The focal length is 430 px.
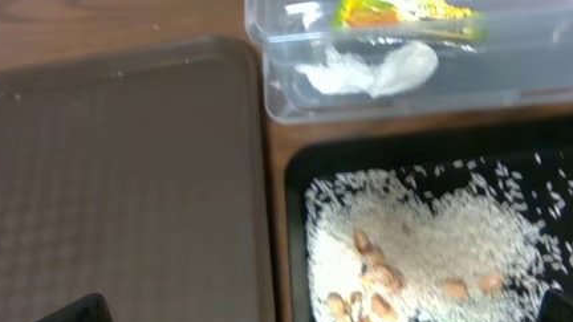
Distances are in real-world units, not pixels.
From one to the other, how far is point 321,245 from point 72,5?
15.20 inches

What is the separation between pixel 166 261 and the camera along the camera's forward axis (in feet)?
1.11

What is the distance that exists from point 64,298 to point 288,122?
8.83 inches

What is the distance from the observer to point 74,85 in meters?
0.43

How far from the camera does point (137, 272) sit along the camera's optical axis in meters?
0.34

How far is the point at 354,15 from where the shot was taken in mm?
386

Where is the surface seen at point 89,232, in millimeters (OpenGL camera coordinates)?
(-160, -59, -360)

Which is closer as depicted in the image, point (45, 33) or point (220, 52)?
point (220, 52)

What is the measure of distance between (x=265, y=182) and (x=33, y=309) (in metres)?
0.20

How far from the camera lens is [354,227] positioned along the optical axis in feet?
1.05

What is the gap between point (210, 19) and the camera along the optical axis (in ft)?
1.47

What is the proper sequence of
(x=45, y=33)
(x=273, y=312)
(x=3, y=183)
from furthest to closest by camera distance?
(x=45, y=33) > (x=3, y=183) > (x=273, y=312)

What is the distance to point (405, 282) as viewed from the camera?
0.30 meters

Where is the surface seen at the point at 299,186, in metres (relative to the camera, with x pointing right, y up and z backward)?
(0.011, -0.020, -0.347)

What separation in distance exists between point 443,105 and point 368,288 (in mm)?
164

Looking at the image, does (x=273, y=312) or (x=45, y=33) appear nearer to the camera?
(x=273, y=312)

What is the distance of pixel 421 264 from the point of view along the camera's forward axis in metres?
0.30

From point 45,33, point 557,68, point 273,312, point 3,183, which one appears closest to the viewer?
point 273,312

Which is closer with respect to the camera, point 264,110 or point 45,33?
point 264,110

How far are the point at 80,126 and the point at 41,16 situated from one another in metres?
0.17

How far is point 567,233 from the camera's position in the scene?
295mm

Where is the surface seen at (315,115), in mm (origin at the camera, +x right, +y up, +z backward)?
(25, 38, -369)

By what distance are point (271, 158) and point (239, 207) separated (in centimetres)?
4.9
